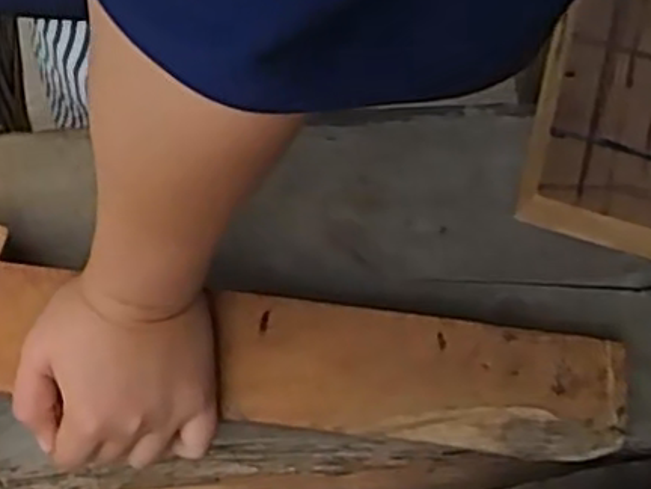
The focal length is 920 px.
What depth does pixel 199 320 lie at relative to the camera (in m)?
0.483

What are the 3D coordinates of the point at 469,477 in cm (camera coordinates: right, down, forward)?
(8.6, 14.2, 58.1)

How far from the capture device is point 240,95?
0.852ft

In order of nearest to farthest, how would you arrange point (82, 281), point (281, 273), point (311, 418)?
1. point (82, 281)
2. point (311, 418)
3. point (281, 273)

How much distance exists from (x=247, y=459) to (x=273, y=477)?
3.9 cm

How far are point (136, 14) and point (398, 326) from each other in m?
0.320

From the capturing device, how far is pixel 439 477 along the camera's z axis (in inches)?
22.93

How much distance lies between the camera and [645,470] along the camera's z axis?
585 millimetres

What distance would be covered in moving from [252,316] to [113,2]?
283 millimetres

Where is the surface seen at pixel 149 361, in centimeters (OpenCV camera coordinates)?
(-8.8, 5.9, 45.8)

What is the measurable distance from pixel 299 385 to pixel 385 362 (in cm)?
5.1

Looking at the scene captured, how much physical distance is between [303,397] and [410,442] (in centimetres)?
7.0

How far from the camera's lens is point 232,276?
0.552 metres

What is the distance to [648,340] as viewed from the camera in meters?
0.604

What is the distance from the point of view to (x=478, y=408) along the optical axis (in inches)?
21.17

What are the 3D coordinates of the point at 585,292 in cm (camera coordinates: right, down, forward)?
(15.8, 2.9, 59.7)

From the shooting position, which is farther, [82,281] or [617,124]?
[617,124]

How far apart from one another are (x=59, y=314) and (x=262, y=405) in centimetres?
12.2

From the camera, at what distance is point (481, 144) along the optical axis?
0.620 metres

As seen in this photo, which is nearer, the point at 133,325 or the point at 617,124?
the point at 133,325

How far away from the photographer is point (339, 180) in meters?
0.609

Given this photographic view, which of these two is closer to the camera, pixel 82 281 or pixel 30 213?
pixel 82 281

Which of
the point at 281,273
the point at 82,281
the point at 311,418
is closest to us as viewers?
the point at 82,281
